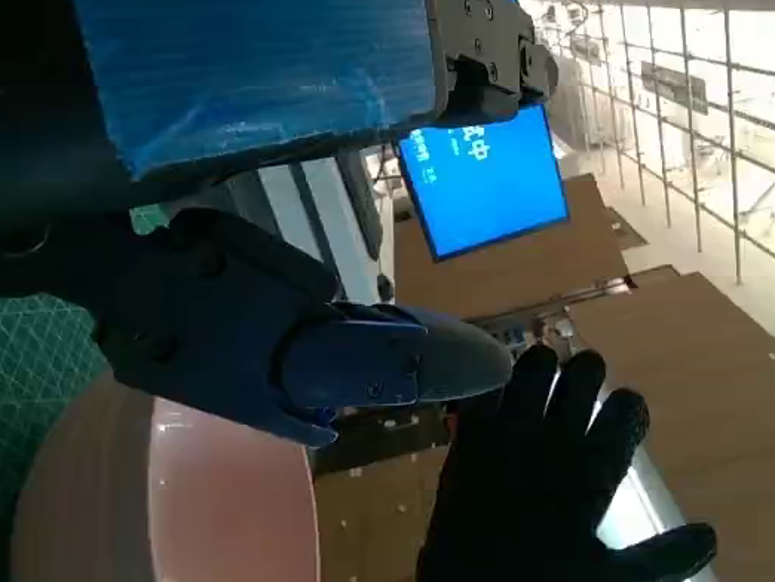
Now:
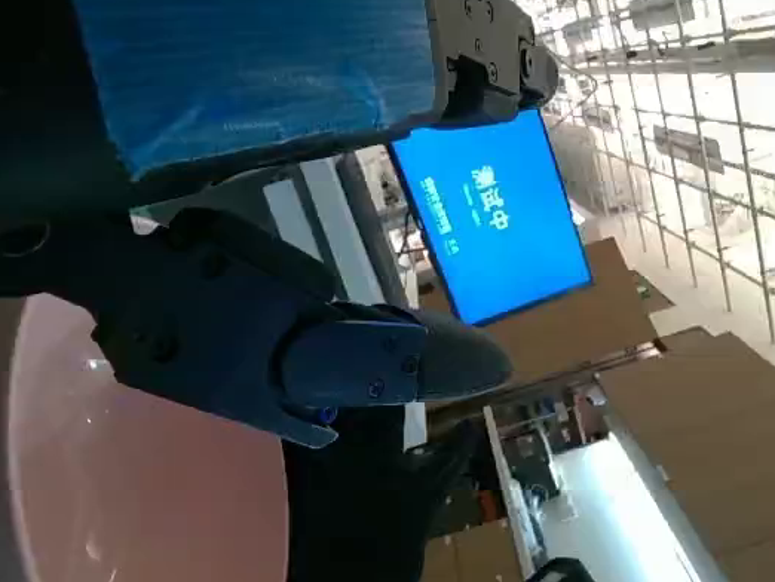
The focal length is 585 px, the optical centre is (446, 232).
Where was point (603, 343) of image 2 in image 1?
[575, 277]
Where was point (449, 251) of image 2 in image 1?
[426, 180]
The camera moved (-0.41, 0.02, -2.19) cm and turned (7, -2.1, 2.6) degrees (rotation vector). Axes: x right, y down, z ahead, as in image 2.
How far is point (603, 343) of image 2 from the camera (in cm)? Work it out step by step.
Same point in image 1: (575, 277)
Lens distortion: small
Without the rotation = (575, 277) rotated by (-7, 2.1, -2.6) degrees = (604, 344)
Shift in x = 604 - 603 = 1 px, too small to triangulate
Estimated depth ≈ 384.1 cm
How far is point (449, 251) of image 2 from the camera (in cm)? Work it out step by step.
Same point in image 1: (426, 180)
Lens distortion: small
Without the rotation = (426, 180) rotated by (-7, 2.1, -2.6) degrees = (447, 252)
Shift in x = 447 - 449 = -2 px, too small to triangulate
Estimated depth ≈ 135.6 cm
